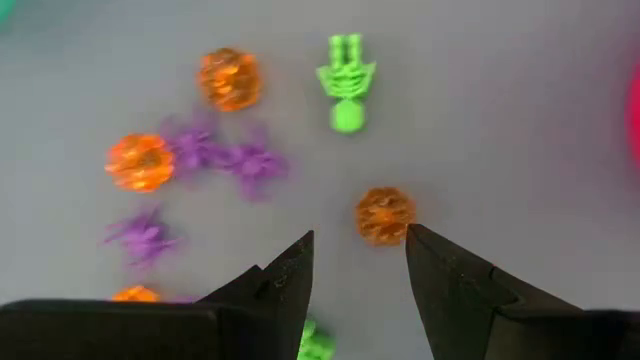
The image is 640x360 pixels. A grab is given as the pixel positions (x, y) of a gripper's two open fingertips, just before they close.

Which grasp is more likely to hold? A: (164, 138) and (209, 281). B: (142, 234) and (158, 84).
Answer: B

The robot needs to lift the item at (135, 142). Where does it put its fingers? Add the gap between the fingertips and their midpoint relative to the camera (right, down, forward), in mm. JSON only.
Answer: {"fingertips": [[135, 82], [158, 236]], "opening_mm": 66, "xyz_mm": [-75, -9, 137]}

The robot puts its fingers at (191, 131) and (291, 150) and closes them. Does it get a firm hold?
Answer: No

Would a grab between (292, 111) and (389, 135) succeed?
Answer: Yes

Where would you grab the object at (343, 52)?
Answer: [[290, 75], [398, 95]]

